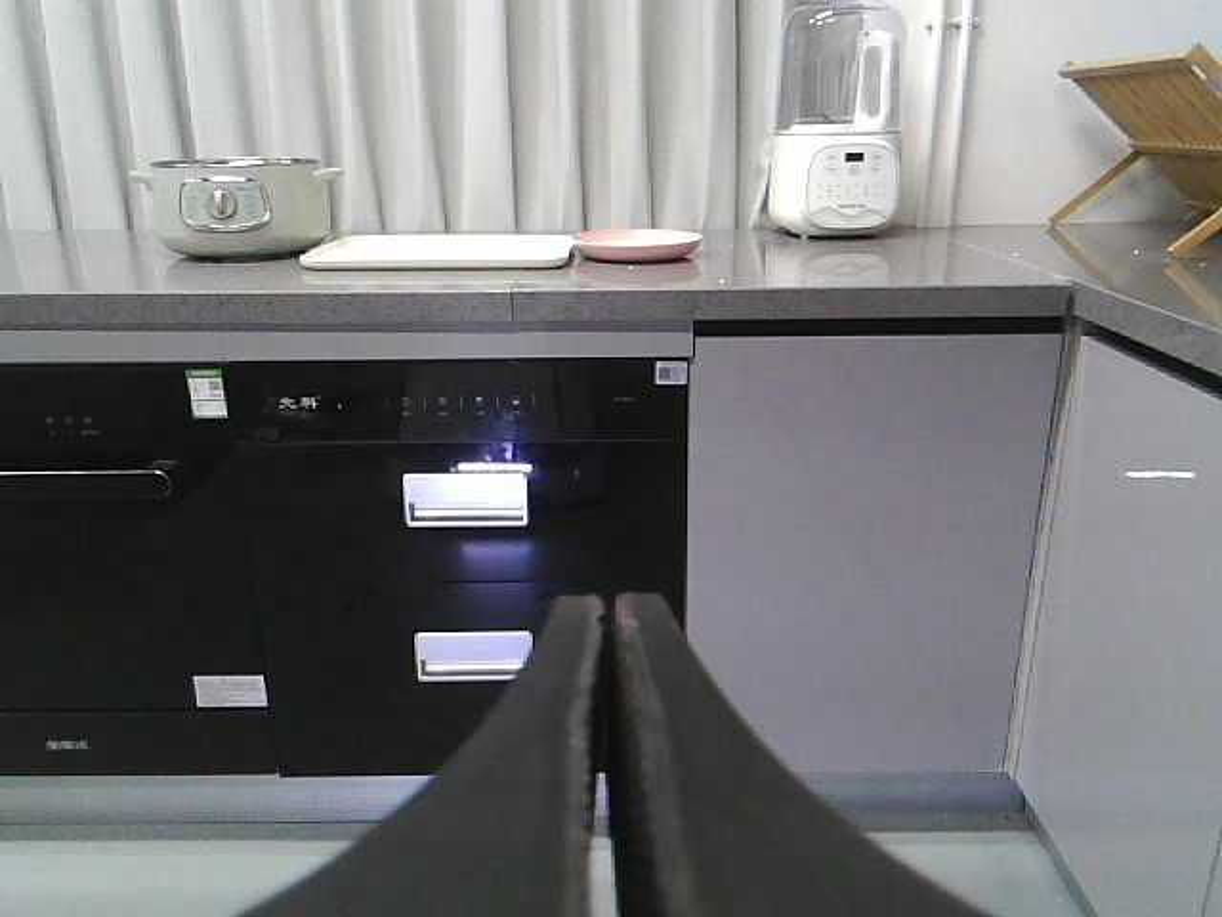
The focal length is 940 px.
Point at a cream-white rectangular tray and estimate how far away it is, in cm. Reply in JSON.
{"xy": [426, 249], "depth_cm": 143.2}
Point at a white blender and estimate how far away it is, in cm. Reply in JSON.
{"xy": [833, 186], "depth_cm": 153.9}
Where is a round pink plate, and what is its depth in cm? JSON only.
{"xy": [638, 247], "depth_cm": 133.3}
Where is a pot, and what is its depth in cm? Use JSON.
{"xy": [235, 205], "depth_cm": 134.0}
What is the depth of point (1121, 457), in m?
1.073
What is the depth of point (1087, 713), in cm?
115.7
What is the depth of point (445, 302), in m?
1.163
